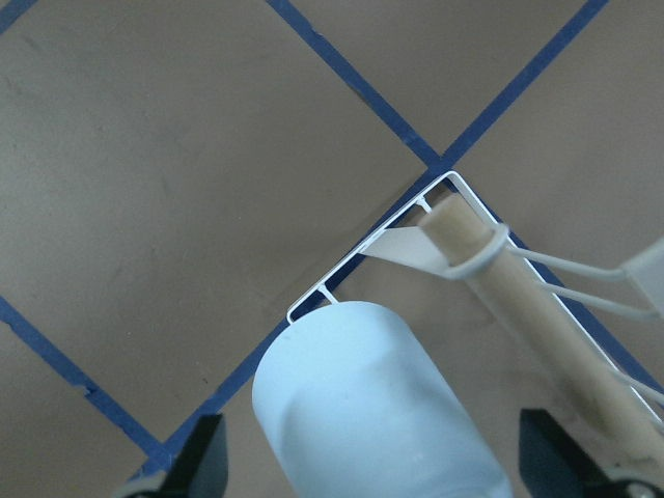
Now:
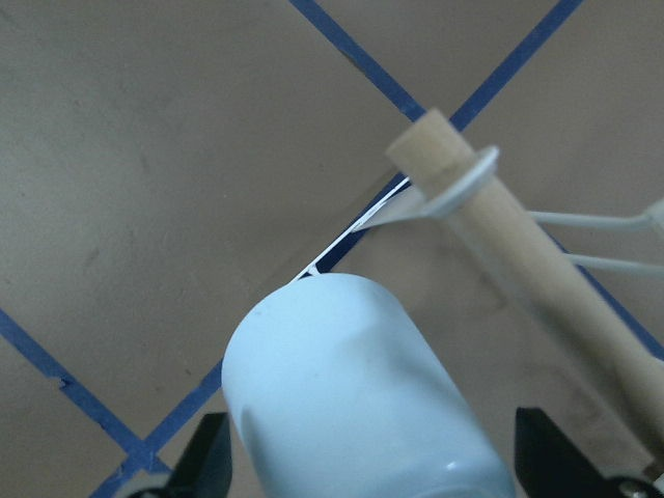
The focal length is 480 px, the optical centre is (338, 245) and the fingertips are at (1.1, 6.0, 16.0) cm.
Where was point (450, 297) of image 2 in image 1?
[446, 311]
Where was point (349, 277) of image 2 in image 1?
[366, 305]
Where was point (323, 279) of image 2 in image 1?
[344, 308]
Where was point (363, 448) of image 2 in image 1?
[390, 459]
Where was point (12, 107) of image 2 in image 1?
[39, 131]
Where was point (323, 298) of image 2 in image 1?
[345, 326]
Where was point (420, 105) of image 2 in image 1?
[421, 136]
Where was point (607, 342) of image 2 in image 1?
[589, 380]
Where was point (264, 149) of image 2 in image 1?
[276, 175]
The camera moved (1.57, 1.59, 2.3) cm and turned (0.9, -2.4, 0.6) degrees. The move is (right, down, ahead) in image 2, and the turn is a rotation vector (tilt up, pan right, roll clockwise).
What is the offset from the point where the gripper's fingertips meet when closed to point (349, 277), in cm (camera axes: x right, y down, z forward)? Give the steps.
Match in image 1: (366, 305)
Lens distortion: small
Corrected for the turn = (366, 305) rotated by (-0.9, 2.4, -0.6) degrees = (387, 312)
Disparity in x = 387 − 349 = 38 px
Pixels from centre = 387 − 338 = 49 px
Depth = (focal length × move right − pixels from centre × move ahead) / disparity = (480 × 1.57 − 49 × 2.3) / 38 = (753.6 − 112.7) / 38 = 640.9 / 38 = 16.9 cm
Right of the camera = (x − centre x) × depth / focal length = (349 − 338) × 16.9 / 480 = 0.4 cm
Down from the camera = (y − centre y) × depth / focal length = (277 − 245) × 16.9 / 480 = 1.1 cm
Offset = (right, down, depth) − fingertips = (0.4, 1.1, 16.9) − (1.1, 6.0, 16.0) = (-0.7, -4.9, 0.9) cm
Between the fingers? no
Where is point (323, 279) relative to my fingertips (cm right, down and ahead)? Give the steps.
Match in image 1: (344, 308)
Lens distortion: small
Corrected for the turn = (344, 308) rotated by (-0.9, 2.4, -0.6) degrees = (365, 316)
Disparity in x = 365 − 323 = 42 px
Pixels from centre = 365 − 338 = 27 px
Depth = (focal length × move right − pixels from centre × move ahead) / disparity = (480 × 1.57 − 27 × 2.3) / 42 = (753.6 − 62.1) / 42 = 691.5 / 42 = 16.5 cm
Right of the camera = (x − centre x) × depth / focal length = (323 − 338) × 16.5 / 480 = -0.5 cm
Down from the camera = (y − centre y) × depth / focal length = (279 − 245) × 16.5 / 480 = 1.2 cm
Offset = (right, down, depth) − fingertips = (-0.5, 1.2, 16.5) − (1.1, 6.0, 16.0) = (-1.6, -4.8, 0.5) cm
Between the fingers? no
